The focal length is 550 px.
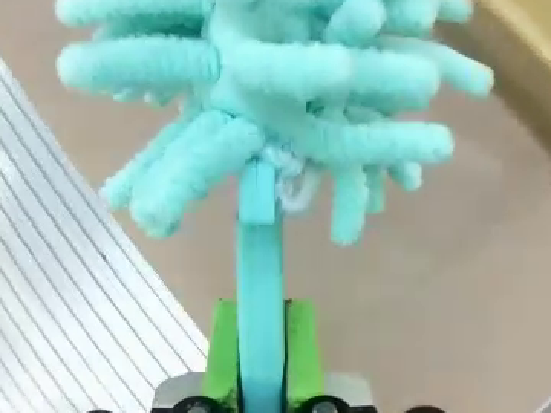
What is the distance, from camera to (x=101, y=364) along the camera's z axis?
75.2 centimetres

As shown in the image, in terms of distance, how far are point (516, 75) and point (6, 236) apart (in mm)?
764

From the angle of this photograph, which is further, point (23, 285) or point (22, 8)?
point (23, 285)

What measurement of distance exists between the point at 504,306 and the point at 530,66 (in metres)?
0.30

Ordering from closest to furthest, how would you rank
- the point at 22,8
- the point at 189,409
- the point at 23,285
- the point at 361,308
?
the point at 189,409 → the point at 361,308 → the point at 22,8 → the point at 23,285

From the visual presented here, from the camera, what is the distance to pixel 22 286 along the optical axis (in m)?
0.78

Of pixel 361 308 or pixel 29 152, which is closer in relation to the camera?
pixel 361 308

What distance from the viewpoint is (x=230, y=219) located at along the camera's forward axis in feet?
2.05

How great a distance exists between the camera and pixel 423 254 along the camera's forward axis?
609mm

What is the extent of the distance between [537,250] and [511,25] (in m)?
0.27

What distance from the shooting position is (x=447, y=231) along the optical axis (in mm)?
611

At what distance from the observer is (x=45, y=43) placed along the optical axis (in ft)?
2.23

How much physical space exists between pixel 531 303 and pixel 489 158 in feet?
0.58

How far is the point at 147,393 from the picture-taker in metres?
0.74

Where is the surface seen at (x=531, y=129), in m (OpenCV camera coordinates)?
(0.312, -0.092, 0.619)

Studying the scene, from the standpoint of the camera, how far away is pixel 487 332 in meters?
0.59

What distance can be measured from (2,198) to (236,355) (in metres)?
0.80

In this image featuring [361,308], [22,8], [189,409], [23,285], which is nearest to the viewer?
[189,409]

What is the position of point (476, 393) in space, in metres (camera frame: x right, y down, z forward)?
(0.232, 0.216, 0.585)

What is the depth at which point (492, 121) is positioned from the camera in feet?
2.05

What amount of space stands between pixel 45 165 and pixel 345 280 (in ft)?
1.62

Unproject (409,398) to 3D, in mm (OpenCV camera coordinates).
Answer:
(152, 218, 589)

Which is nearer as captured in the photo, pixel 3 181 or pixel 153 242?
pixel 153 242
